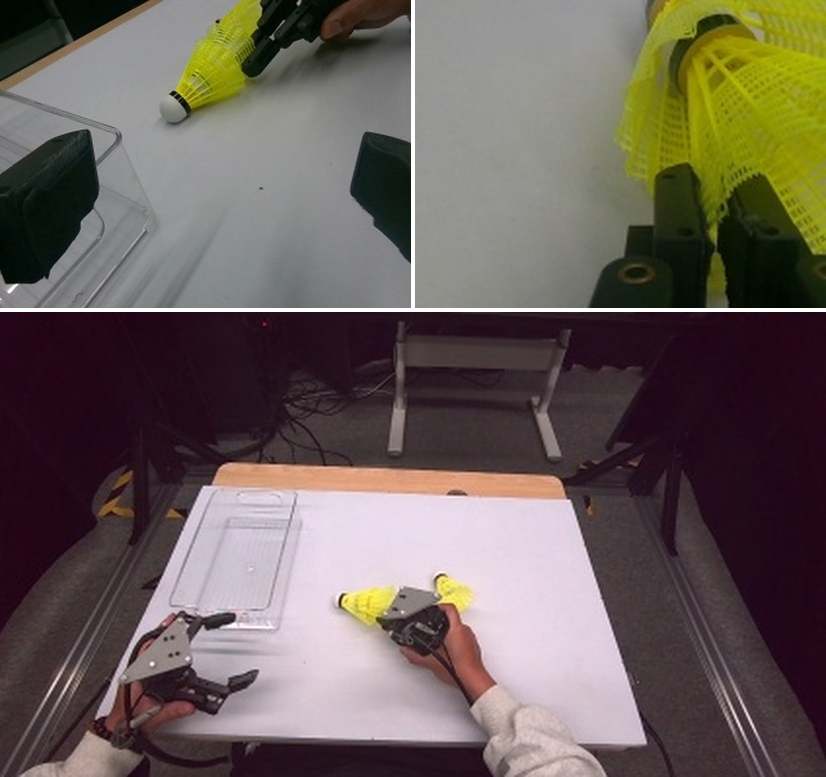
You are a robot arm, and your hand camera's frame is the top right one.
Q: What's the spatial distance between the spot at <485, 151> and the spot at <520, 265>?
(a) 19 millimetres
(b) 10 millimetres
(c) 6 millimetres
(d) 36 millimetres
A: (d) 36 millimetres
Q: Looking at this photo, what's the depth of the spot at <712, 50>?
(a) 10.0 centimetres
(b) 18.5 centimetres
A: (a) 10.0 centimetres
